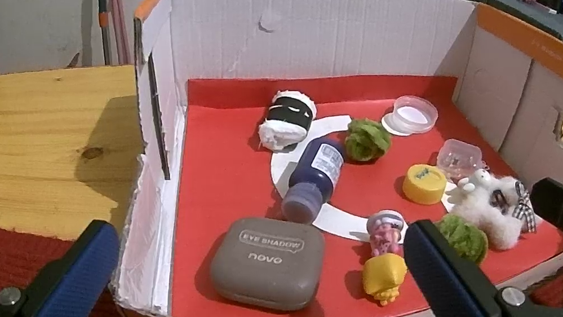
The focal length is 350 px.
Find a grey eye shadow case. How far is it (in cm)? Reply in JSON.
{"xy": [267, 263], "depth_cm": 14.1}
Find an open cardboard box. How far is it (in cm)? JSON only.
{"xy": [316, 27], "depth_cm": 27.1}
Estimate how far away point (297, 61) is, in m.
0.28
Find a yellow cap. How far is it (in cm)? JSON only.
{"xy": [424, 181], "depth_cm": 20.6}
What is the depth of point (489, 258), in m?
0.16
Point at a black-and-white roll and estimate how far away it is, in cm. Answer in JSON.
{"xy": [288, 118], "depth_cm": 24.6}
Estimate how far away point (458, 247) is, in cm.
14.7
